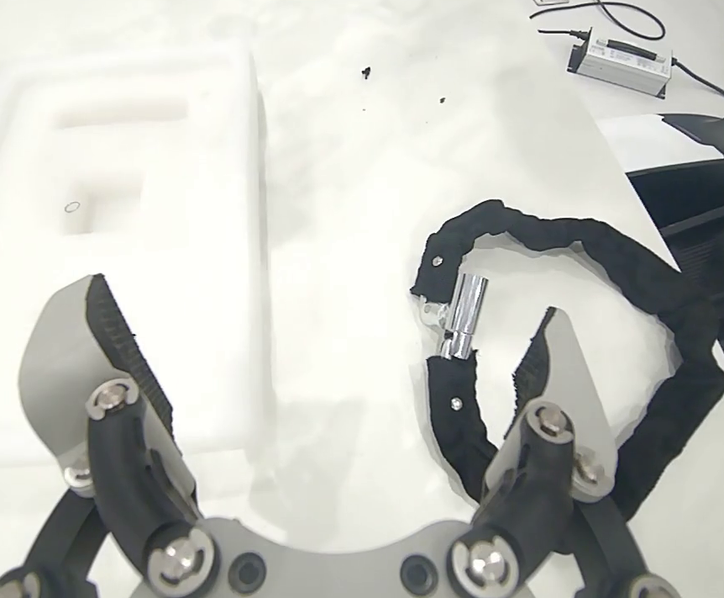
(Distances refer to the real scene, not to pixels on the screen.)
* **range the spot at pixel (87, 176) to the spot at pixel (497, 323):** 296 mm.
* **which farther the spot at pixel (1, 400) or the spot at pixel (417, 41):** The spot at pixel (417, 41).
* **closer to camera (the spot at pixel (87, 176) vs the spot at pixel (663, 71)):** The spot at pixel (87, 176).
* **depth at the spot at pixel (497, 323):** 268 mm.
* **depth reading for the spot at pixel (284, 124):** 330 mm.
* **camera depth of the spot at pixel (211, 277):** 227 mm.
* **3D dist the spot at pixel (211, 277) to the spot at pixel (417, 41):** 317 mm.
